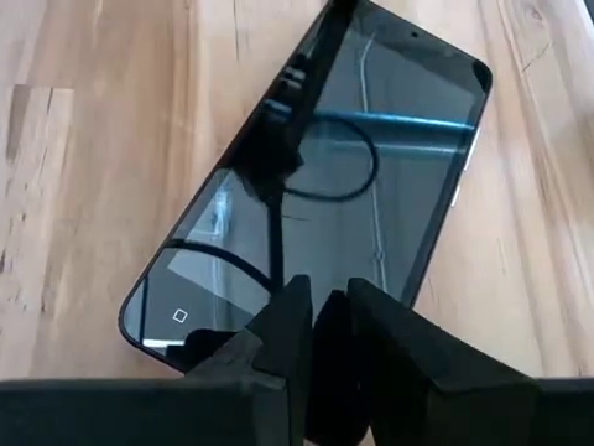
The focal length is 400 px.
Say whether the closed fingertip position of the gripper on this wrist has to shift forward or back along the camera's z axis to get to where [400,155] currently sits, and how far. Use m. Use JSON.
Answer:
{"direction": "forward", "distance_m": 0.031}

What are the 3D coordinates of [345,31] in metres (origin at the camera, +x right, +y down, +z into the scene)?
(0.019, -0.076, 0.158)

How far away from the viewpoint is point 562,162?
0.165 meters

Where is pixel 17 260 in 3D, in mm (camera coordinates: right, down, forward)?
(-79, 11, 112)

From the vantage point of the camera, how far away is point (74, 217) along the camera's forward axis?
0.119 metres

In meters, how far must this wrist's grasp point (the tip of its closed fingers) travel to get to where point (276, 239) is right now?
0.025

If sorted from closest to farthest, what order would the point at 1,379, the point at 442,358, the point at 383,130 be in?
the point at 442,358 < the point at 1,379 < the point at 383,130

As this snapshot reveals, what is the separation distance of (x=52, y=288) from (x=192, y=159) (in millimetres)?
56

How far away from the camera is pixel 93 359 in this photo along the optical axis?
10.7 cm

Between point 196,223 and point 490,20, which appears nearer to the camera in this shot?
point 196,223

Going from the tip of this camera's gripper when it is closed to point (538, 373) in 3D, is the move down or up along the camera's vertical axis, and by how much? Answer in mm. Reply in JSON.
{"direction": "down", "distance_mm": 30}

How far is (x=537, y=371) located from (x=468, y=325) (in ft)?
0.091

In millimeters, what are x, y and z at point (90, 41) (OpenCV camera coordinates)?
(-73, -64, 141)

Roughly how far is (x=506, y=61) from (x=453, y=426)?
7.02 inches

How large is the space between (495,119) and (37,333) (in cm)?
17.9

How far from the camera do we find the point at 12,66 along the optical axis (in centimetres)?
13.2

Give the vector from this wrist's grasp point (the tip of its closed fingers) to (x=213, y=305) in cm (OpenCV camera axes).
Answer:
(-3.3, 0.3, 0.3)

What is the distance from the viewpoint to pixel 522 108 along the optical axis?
0.171 m

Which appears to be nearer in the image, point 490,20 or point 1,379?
point 1,379

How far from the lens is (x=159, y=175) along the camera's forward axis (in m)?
0.129

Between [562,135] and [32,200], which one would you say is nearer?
[32,200]

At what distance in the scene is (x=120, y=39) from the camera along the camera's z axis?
143mm

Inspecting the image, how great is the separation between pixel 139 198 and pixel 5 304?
0.046 meters

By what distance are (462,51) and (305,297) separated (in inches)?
5.38

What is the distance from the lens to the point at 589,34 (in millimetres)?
197

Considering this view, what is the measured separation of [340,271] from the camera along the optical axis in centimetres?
12.1

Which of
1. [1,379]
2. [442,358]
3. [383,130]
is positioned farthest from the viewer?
[383,130]
